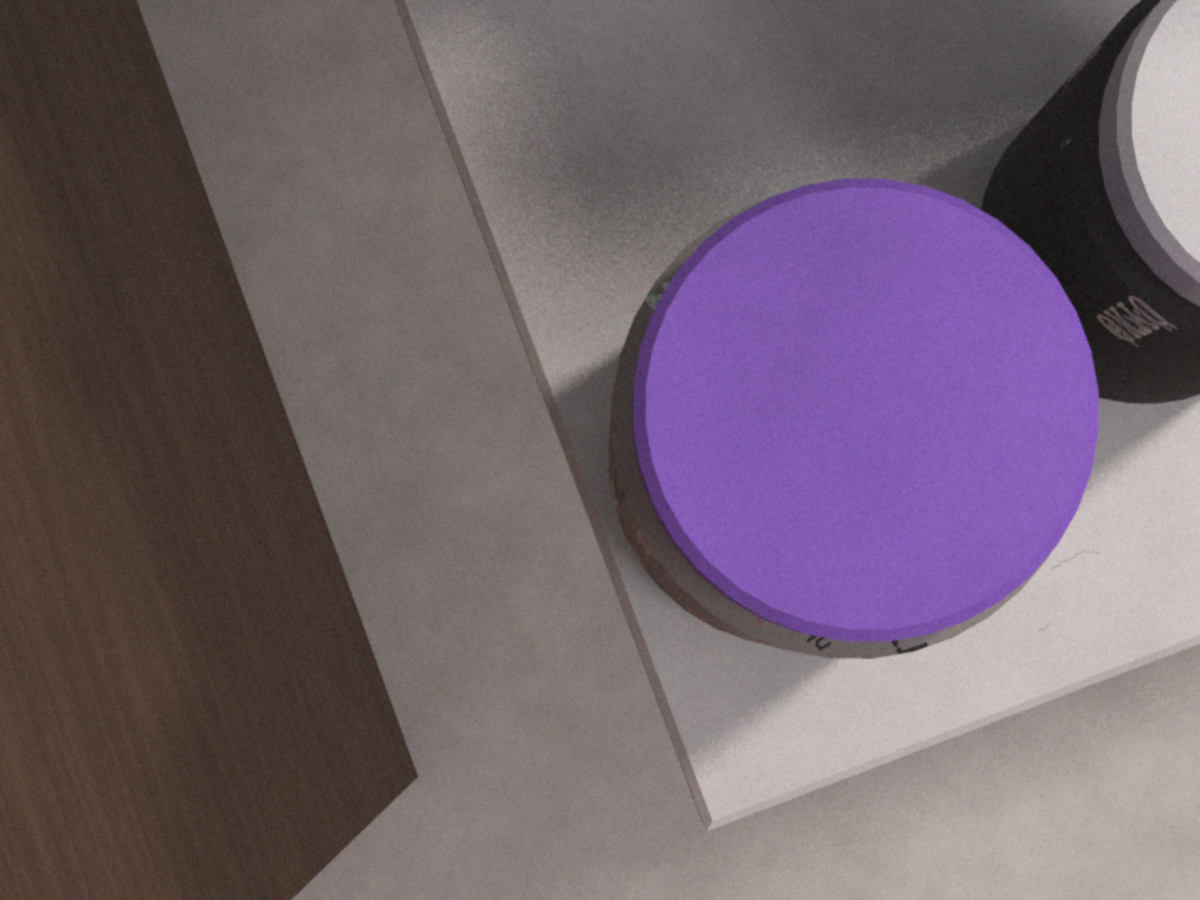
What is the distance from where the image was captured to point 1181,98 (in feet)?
1.014

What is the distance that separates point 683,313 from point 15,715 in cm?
26.0

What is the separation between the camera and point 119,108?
1.012 m

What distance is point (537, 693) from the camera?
1220mm

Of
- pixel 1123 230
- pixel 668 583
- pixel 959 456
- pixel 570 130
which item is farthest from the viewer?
pixel 570 130

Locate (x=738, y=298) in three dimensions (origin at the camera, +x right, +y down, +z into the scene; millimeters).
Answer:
(22, -25, 297)

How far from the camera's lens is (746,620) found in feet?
1.018

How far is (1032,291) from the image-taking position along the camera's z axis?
11.68 inches

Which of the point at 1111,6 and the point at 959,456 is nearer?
the point at 959,456

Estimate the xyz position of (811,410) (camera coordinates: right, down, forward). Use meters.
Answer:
(0.034, -0.006, 0.295)

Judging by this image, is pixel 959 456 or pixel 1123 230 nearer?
pixel 959 456

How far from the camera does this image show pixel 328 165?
4.100 feet

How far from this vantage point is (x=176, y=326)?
0.934m

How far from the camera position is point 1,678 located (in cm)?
47.6

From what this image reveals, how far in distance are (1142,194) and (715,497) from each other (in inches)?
3.53

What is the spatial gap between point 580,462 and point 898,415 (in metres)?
0.128

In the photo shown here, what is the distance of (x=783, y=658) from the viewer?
1.339 feet

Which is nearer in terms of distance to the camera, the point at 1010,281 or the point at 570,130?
the point at 1010,281

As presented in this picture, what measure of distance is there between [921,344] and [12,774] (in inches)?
10.78

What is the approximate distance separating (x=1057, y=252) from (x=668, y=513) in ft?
0.347

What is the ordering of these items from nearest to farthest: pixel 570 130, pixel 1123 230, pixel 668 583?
pixel 1123 230 < pixel 668 583 < pixel 570 130

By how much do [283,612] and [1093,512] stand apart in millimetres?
594

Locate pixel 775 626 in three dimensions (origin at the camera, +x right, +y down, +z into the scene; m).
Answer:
(0.030, 0.030, 0.309)
